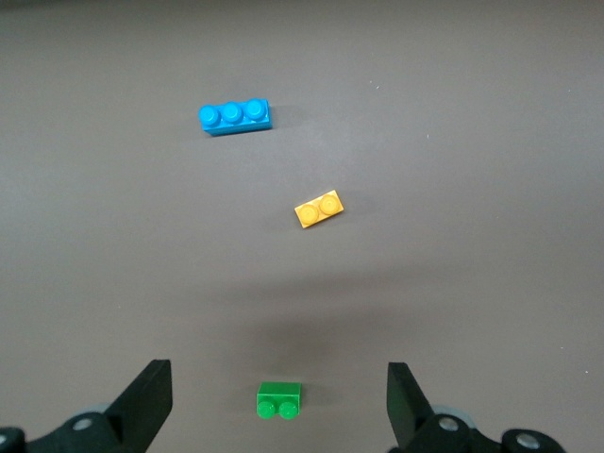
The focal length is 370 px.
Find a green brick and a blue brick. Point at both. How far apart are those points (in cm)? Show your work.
Green brick: pixel (277, 396), depth: about 52.8 cm
Blue brick: pixel (231, 117), depth: about 49.2 cm
Gap across the image: about 39.8 cm
Depth gap = 52.8 - 49.2 = 3.6 cm
Distance = sqrt(gap across the image^2 + depth gap^2) = sqrt(39.8^2 + 3.6^2) = 40.0 cm
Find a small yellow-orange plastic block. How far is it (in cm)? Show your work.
Pixel: (317, 209)
Edges: (298, 218), (339, 199)
Apparent span = sqrt((339 - 298)^2 + (218 - 199)^2) = 45 px
Actual span: about 6.2 cm
Depth = focal length * actual span / apparent span = 370 * 6.2 / 45 = 51.0 cm
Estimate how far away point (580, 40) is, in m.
0.515
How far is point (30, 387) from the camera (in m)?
0.580
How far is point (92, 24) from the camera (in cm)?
53.4
